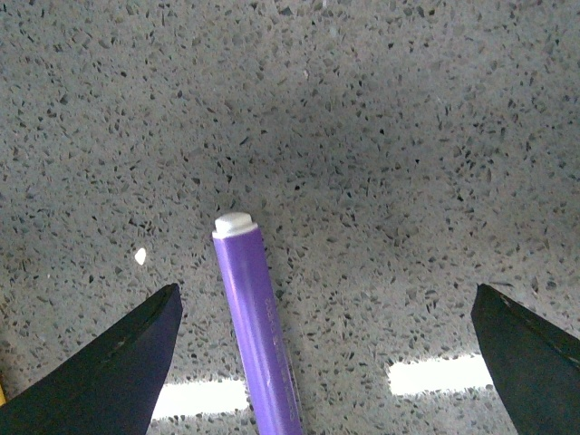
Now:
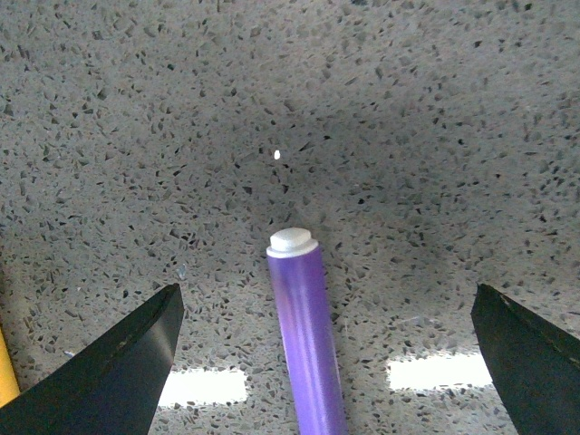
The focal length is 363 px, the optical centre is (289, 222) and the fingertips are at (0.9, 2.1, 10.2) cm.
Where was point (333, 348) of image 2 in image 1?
[278, 321]
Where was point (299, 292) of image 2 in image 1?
[241, 270]
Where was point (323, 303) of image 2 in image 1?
[264, 279]
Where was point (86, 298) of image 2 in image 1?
[56, 284]
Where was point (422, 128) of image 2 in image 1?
[347, 120]
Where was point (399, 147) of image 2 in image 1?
[327, 138]
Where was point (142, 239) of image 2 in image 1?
[104, 228]
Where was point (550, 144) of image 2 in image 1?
[461, 131]
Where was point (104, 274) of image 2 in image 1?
[71, 261]
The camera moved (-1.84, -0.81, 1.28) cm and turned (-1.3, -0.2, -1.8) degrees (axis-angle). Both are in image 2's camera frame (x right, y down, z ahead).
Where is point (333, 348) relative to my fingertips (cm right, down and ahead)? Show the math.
Match in image 1: (278, 321)
Lens distortion: small
Corrected for the turn = (278, 321) rotated by (1.3, 0.2, 1.8) degrees = (276, 312)
Shift in x = 276 − 333 = -57 px
Pixels from centre = 276 − 289 = -13 px
Depth = (focal length × move right − pixels from centre × move ahead) / shift = (363 × (-1.84) − (-13) × 1.28) / (-57) = (-667.92 − (-16.64)) / (-57) = -651.28 / (-57) = 11.4 cm
Right of the camera = (x − centre x) × depth / focal length = (333 − 289) × 11.4 / 363 = 1.4 cm
Down from the camera = (y − centre y) × depth / focal length = (348 − 222) × 11.4 / 363 = 4.0 cm
Offset = (right, down, depth) − fingertips = (1.4, 4.0, 11.4) − (0.9, 2.1, 10.2) = (0.5, 1.9, 1.2) cm
Between the fingers? no
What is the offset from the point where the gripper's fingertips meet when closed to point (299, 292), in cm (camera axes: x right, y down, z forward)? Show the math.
Match in image 1: (241, 270)
Lens distortion: small
Corrected for the turn = (241, 270) rotated by (1.3, 0.2, 1.8) degrees = (241, 260)
Shift in x = 241 − 299 = -58 px
Pixels from centre = 241 − 289 = -48 px
Depth = (focal length × move right − pixels from centre × move ahead) / shift = (363 × (-1.84) − (-48) × 1.28) / (-58) = (-667.92 − (-61.44)) / (-58) = -606.48 / (-58) = 10.5 cm
Right of the camera = (x − centre x) × depth / focal length = (299 − 289) × 10.5 / 363 = 0.3 cm
Down from the camera = (y − centre y) × depth / focal length = (292 − 222) × 10.5 / 363 = 2.0 cm
Offset = (right, down, depth) − fingertips = (0.3, 2.0, 10.5) − (0.9, 2.1, 10.2) = (-0.6, -0.1, 0.3) cm
Between the fingers? yes
